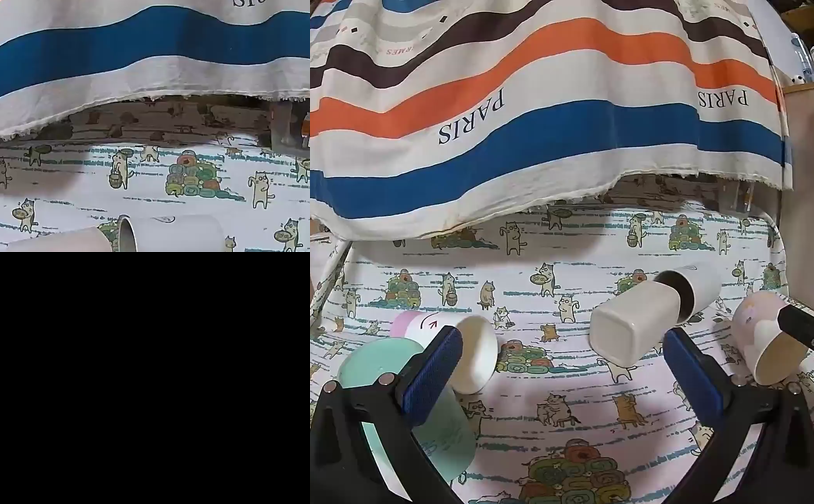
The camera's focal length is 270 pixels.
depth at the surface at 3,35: 282 mm
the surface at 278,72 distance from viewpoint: 330 mm
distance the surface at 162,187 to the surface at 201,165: 61 mm
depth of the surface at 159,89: 306 mm
